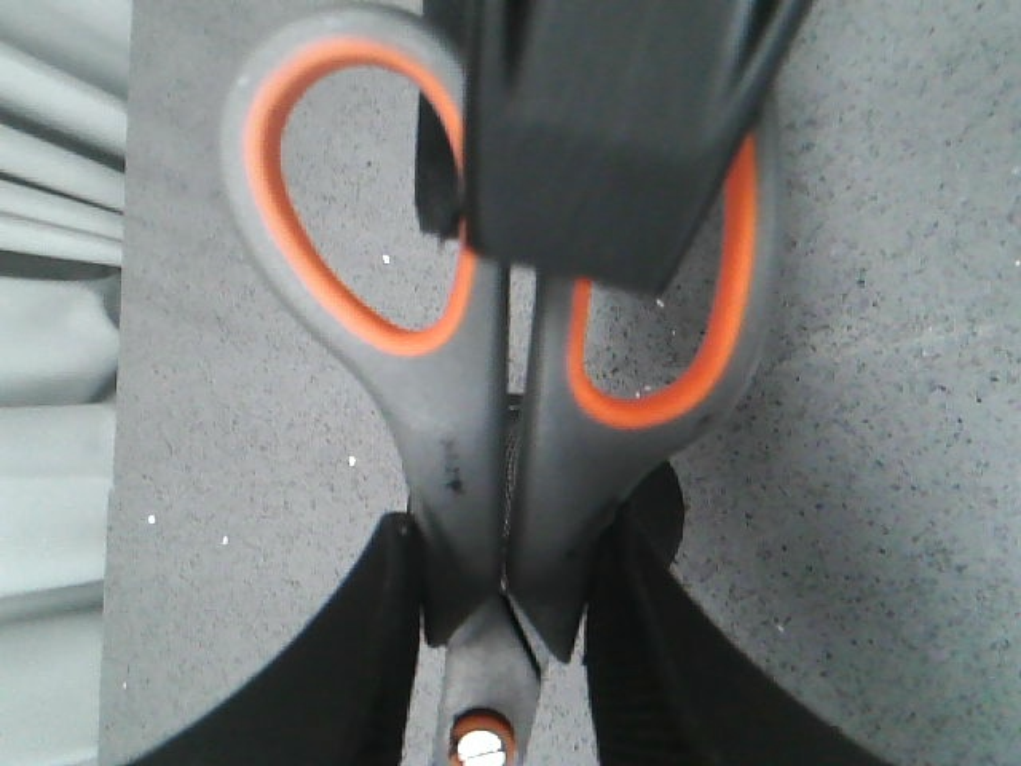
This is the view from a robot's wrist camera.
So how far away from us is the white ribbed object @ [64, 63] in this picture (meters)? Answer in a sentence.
The depth at the white ribbed object @ [64, 63] is 0.664 meters.
